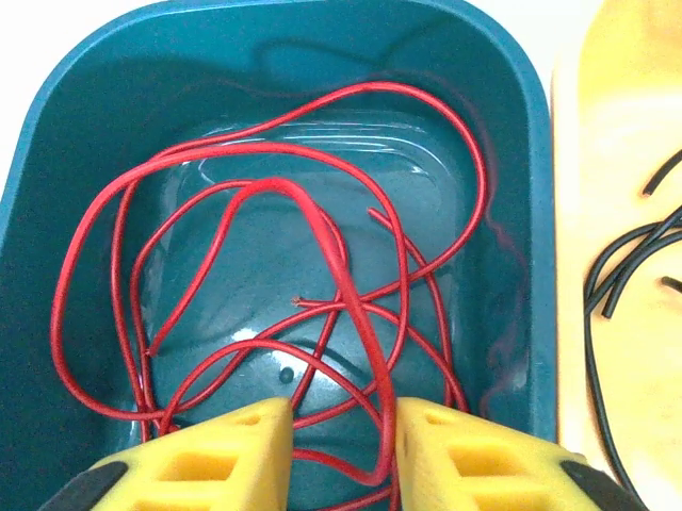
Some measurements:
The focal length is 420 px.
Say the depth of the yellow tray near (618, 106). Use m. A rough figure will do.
0.16 meters
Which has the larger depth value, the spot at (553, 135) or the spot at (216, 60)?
the spot at (216, 60)
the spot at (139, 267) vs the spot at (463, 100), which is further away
the spot at (139, 267)
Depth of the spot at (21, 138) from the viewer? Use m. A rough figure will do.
0.14 meters
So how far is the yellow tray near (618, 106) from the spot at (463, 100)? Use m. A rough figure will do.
0.07 meters
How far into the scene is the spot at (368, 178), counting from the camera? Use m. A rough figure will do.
0.16 meters
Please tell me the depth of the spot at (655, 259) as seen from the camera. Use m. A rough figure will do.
0.15 meters
